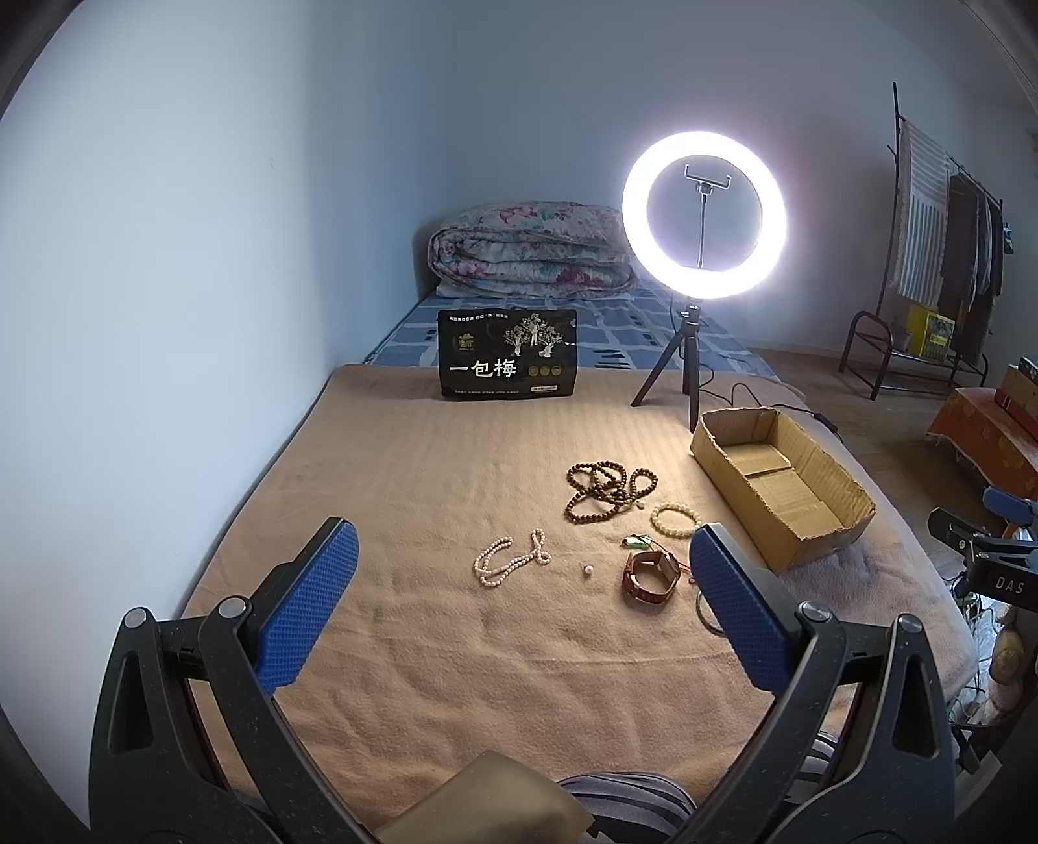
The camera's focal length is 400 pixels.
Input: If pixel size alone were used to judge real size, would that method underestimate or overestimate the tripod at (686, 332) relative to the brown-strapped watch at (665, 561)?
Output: underestimate
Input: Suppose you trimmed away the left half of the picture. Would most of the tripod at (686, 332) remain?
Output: yes
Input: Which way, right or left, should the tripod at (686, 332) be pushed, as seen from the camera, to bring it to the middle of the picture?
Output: left
